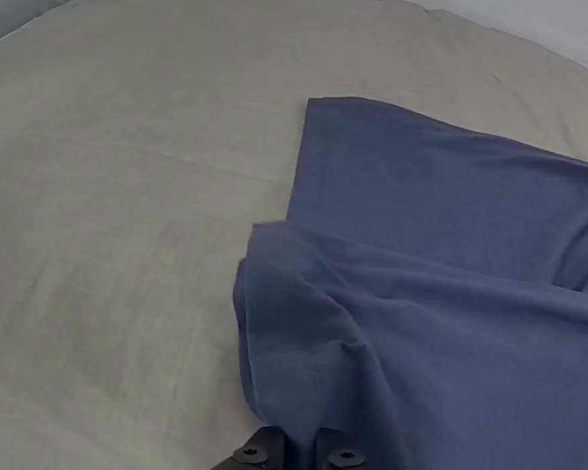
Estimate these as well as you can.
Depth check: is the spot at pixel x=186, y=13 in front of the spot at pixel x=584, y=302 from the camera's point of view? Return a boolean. False
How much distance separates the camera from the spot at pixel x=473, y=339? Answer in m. 0.178
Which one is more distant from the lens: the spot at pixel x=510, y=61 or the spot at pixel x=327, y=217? spot at pixel x=510, y=61
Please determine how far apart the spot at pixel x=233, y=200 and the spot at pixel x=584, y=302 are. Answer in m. 0.241
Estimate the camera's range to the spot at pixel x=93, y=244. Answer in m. 0.227
